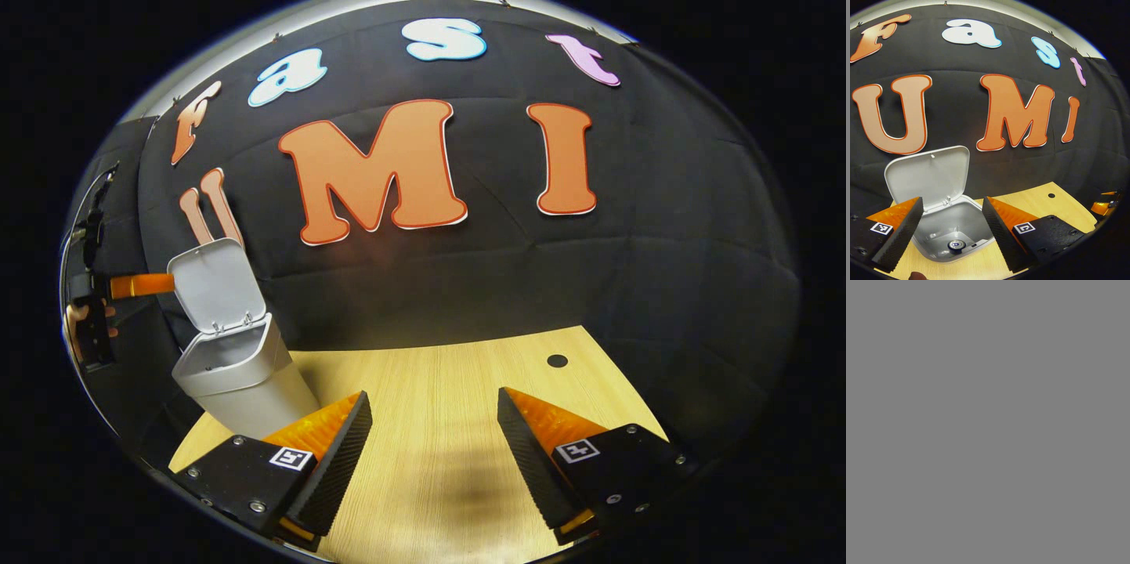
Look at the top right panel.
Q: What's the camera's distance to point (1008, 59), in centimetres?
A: about 39.0 centimetres
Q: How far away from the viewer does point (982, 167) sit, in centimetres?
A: about 50.8 centimetres
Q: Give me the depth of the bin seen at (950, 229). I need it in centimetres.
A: about 35.7 centimetres
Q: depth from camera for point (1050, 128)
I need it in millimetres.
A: about 566 millimetres
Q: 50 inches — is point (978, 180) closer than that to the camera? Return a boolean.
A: true
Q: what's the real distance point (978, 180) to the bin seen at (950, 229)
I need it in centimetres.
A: about 27.6 centimetres
